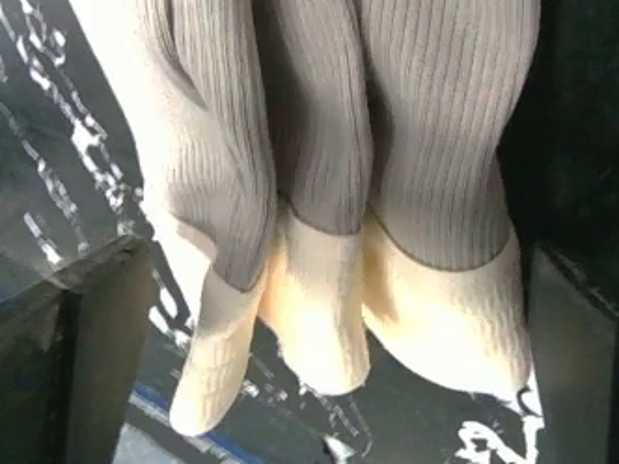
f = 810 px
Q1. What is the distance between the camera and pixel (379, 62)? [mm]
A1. 119

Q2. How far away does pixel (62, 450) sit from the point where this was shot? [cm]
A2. 10.9

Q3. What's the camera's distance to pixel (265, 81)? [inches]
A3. 5.0

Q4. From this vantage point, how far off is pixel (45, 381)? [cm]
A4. 10.4

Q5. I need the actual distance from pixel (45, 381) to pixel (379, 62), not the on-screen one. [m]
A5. 0.063

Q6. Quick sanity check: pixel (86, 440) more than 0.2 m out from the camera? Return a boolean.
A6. False

